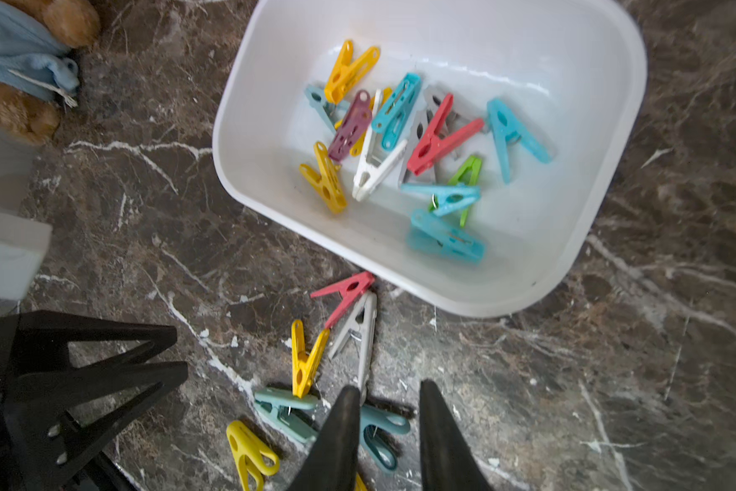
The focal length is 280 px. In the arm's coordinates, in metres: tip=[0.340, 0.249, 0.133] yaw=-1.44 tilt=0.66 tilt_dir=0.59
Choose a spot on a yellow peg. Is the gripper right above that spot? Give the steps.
Yellow peg: at (247, 446)
Going straight down, the gripper lands at: (441, 330)
Error right in the image ≈ -0.164 m
Error up in the image ≈ -0.098 m
Image right, in the arm's axes = (cos(yaw), sin(yaw)) = (cos(-1.44), sin(-1.44)) = (0.130, -0.991)
Image up, in the arm's axes = (-sin(yaw), cos(yaw)) = (0.991, 0.130)
Move = error right × image right + error up × image up = -0.164 × (0.130, -0.991) + (-0.098) × (0.991, 0.130) = (-0.118, 0.150) m
Target = tip + move = (0.340, 0.249) + (-0.118, 0.150) = (0.222, 0.399) m
Distance to move = √((-0.118)² + 0.150²) = 0.191 m
Lined up (within 0.02 m)? 0.191 ≥ 0.02, so no
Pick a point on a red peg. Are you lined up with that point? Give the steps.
Red peg: at (432, 149)
Going straight down, the gripper lands at: (441, 330)
Error right in the image ≈ 0.000 m
Error up in the image ≈ 0.118 m
Image right, in the arm's axes = (cos(yaw), sin(yaw)) = (cos(-1.44), sin(-1.44)) = (0.130, -0.991)
Image up, in the arm's axes = (-sin(yaw), cos(yaw)) = (0.991, 0.130)
Move = error right × image right + error up × image up = 0.000 × (0.130, -0.991) + 0.118 × (0.991, 0.130) = (0.117, 0.015) m
Target = tip + move = (0.340, 0.249) + (0.117, 0.015) = (0.457, 0.264) m
Distance to move = √(0.117² + 0.015²) = 0.118 m
Lined up (within 0.02 m)? 0.118 ≥ 0.02, so no
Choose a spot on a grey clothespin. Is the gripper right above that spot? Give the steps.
Grey clothespin: at (359, 325)
Going straight down, the gripper lands at: (441, 330)
Error right in the image ≈ -0.060 m
Error up in the image ≈ 0.002 m
Image right, in the arm's axes = (cos(yaw), sin(yaw)) = (cos(-1.44), sin(-1.44)) = (0.130, -0.991)
Image up, in the arm's axes = (-sin(yaw), cos(yaw)) = (0.991, 0.130)
Move = error right × image right + error up × image up = -0.060 × (0.130, -0.991) + 0.002 × (0.991, 0.130) = (-0.006, 0.060) m
Target = tip + move = (0.340, 0.249) + (-0.006, 0.060) = (0.334, 0.309) m
Distance to move = √((-0.006)² + 0.060²) = 0.060 m
Lined up (within 0.02 m)? 0.060 ≥ 0.02, so no
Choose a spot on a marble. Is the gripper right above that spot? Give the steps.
Marble: at (625, 387)
Going straight down, the gripper lands at: (441, 330)
Error right in the image ≈ 0.111 m
Error up in the image ≈ -0.025 m
Image right, in the arm's axes = (cos(yaw), sin(yaw)) = (cos(-1.44), sin(-1.44)) = (0.130, -0.991)
Image up, in the arm's axes = (-sin(yaw), cos(yaw)) = (0.991, 0.130)
Move = error right × image right + error up × image up = 0.111 × (0.130, -0.991) + (-0.025) × (0.991, 0.130) = (-0.010, -0.113) m
Target = tip + move = (0.340, 0.249) + (-0.010, -0.113) = (0.330, 0.136) m
Distance to move = √((-0.010)² + (-0.113)²) = 0.113 m
Lined up (within 0.02 m)? 0.113 ≥ 0.02, so no
